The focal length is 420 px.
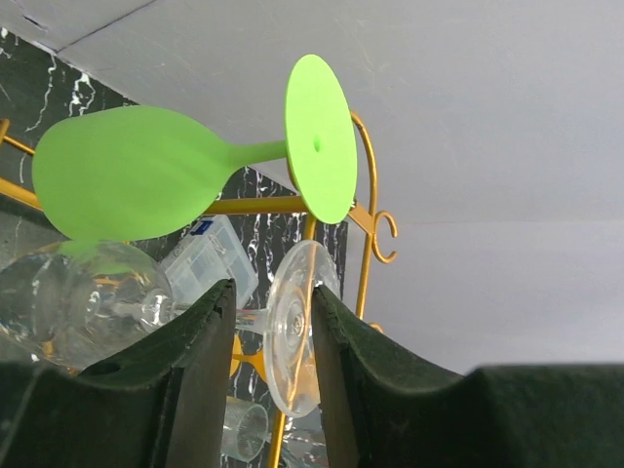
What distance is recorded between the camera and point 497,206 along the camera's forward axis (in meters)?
0.842

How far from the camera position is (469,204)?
0.849 metres

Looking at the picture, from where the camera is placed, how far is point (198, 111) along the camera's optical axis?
533 mm

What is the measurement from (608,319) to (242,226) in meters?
0.681

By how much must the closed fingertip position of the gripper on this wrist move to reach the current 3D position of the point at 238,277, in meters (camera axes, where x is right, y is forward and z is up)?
(-0.094, 0.465, -0.045)

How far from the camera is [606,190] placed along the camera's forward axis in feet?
2.356

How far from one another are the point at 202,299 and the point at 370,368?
6.1cm

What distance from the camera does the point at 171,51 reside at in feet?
1.356

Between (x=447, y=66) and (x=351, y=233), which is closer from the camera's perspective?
(x=447, y=66)

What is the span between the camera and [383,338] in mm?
93

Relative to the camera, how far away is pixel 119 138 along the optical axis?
213 mm

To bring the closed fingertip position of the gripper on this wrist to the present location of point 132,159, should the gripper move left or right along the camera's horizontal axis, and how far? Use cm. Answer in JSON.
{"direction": "left", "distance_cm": 7.8}

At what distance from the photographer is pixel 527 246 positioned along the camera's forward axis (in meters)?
0.897

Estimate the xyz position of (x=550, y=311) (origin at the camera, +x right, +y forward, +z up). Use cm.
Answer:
(45.9, 84.8, -15.0)

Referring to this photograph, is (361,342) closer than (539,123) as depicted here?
Yes

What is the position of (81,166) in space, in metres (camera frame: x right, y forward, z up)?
(-0.123, 0.216, 0.036)

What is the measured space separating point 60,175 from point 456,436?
0.242 meters

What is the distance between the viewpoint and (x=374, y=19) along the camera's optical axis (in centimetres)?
36.6

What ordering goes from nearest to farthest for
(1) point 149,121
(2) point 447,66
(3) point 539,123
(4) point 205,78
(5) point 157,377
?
(5) point 157,377
(1) point 149,121
(2) point 447,66
(4) point 205,78
(3) point 539,123

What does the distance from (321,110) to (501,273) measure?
824 millimetres

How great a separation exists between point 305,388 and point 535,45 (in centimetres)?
37.9

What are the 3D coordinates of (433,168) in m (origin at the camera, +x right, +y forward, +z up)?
(0.191, 0.689, 0.105)

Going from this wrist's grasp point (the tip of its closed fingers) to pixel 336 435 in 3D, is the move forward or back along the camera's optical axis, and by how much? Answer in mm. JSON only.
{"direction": "back", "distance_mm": 62}

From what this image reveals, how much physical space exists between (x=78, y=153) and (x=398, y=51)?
12.17 inches

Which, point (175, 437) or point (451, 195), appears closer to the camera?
point (175, 437)

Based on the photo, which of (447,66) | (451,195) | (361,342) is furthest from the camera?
(451,195)

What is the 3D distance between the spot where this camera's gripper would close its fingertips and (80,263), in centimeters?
10.8
